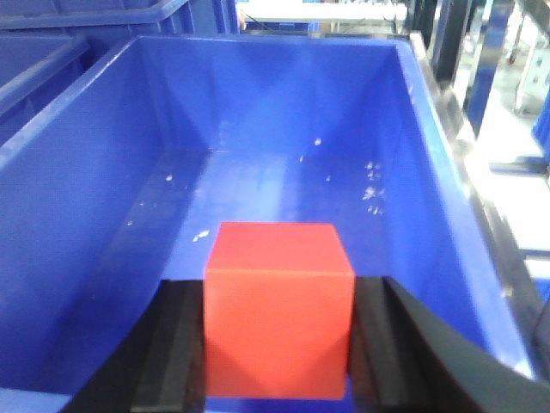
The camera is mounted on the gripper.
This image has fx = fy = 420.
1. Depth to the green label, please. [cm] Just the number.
not in the image
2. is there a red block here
yes
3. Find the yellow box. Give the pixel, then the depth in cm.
not found
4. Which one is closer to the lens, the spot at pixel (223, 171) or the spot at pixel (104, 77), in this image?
spot at pixel (104, 77)
